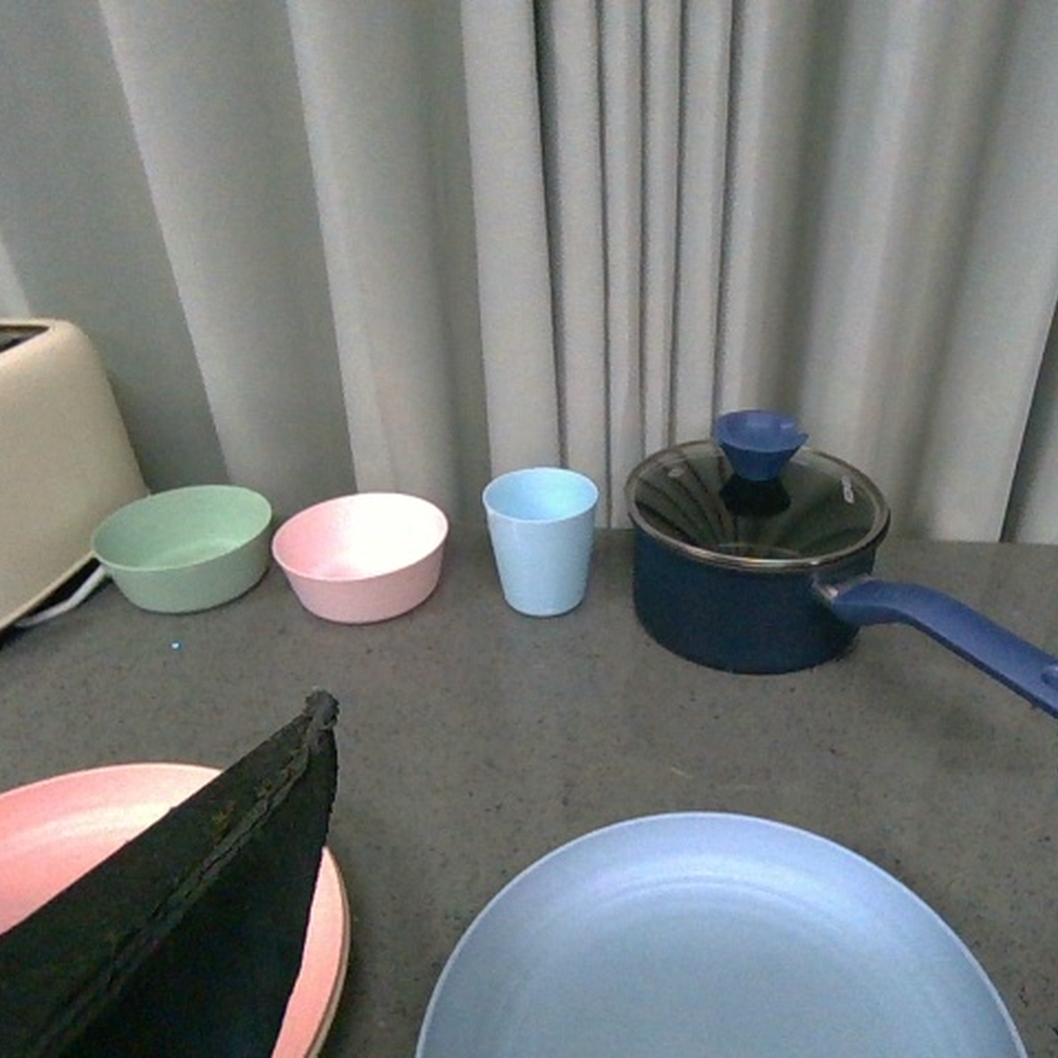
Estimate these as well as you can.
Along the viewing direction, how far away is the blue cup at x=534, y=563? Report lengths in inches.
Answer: 23.1 inches or so.
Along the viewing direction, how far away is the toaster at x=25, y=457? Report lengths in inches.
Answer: 22.8 inches or so.
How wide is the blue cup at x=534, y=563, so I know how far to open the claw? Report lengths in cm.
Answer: Looks like 6.6 centimetres.
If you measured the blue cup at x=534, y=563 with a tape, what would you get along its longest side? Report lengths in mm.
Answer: About 111 millimetres, I think.
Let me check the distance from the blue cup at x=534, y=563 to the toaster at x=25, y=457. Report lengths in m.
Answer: Best guess: 0.347 metres.
